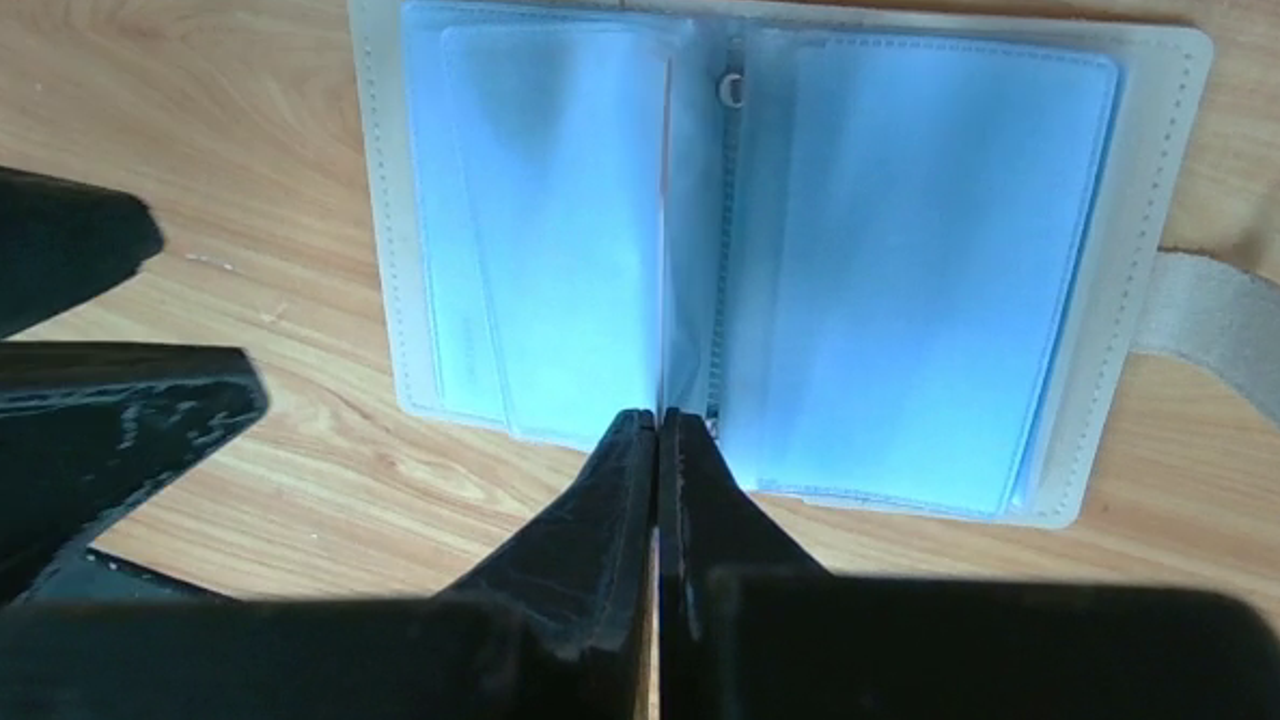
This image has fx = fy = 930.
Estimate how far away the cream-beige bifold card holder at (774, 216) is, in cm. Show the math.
Actual size ≈ 18.2 cm
Edge pixels: (375, 227), (1278, 288)
Apparent size = √((1278 - 375)² + (288 - 227)²) = 905 px
Distance = focal length × actual size / apparent size = 930 × 18.2 / 905 = 18.7 cm
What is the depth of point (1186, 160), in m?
0.166
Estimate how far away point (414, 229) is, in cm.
20.8
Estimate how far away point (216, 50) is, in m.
0.202
